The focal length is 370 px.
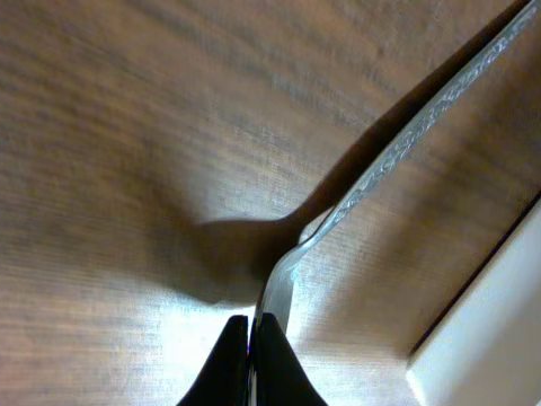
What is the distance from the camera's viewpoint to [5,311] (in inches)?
2.92

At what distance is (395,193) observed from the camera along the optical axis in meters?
0.11

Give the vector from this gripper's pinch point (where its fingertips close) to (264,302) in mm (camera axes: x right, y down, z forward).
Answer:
(3, -5, 11)

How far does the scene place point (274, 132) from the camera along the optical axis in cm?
8.3

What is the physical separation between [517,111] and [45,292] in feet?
0.47

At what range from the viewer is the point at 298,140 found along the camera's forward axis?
0.09 m

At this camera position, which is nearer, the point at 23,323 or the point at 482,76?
the point at 23,323

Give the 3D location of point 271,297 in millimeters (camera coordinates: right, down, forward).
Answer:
(0, 28, 107)

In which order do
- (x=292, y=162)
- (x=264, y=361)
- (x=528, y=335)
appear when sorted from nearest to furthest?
(x=264, y=361) < (x=292, y=162) < (x=528, y=335)

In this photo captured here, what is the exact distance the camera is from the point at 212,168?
0.264 ft

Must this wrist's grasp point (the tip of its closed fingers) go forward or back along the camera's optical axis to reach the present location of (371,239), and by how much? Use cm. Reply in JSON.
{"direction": "forward", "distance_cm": 2.3}

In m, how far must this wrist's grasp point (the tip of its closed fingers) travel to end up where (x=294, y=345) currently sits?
0.04

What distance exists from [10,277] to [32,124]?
0.03 metres

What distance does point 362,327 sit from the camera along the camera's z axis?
0.14 m

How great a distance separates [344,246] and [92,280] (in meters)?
0.07

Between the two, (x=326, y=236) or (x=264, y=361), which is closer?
(x=264, y=361)

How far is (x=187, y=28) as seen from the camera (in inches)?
2.56

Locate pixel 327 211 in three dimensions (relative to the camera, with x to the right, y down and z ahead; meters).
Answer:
(0.016, 0.002, 0.103)

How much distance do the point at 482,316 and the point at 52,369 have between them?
15.4cm

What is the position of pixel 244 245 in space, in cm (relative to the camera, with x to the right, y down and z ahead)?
(-0.7, 1.1, 9.5)

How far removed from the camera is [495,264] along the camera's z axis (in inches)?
6.18

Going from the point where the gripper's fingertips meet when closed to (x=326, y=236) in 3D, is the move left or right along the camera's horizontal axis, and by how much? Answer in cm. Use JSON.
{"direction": "right", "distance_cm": 2.1}

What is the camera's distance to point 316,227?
0.341ft

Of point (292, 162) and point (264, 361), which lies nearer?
point (264, 361)

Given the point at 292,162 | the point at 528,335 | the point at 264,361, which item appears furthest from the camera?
the point at 528,335
